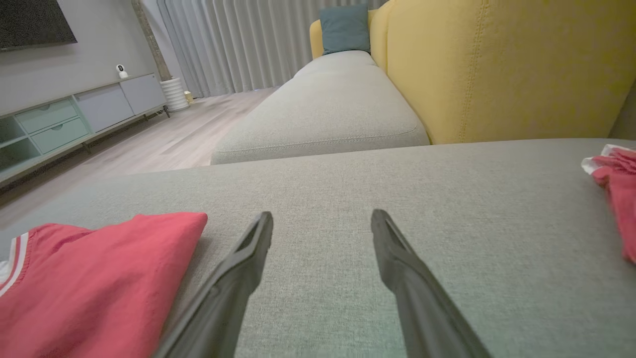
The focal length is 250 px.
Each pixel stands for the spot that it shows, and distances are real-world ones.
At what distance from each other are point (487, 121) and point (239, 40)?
371.0 cm

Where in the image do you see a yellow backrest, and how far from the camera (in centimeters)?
(497,64), 39.8 centimeters

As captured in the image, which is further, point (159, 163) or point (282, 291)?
point (159, 163)

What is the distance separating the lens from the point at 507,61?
39.0 centimetres

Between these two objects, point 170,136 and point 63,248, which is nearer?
point 63,248

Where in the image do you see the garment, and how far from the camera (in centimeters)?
(94,278), 17.6 centimeters

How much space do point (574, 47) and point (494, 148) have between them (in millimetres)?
229

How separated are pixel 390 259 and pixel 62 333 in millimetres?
221

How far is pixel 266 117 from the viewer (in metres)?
0.702

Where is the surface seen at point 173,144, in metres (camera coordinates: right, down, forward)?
(-1.139, -0.426, 1.908)

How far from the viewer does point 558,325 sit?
0.451 ft

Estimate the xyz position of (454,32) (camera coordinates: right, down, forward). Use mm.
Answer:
(247, -303, 434)

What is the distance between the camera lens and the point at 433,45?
1.802 feet

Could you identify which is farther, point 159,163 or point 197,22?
point 197,22

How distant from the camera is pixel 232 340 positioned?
6.7cm

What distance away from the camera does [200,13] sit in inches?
123.53

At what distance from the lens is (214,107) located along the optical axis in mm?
2949

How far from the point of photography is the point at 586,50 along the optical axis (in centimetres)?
35.8

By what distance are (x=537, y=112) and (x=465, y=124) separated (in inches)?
4.46
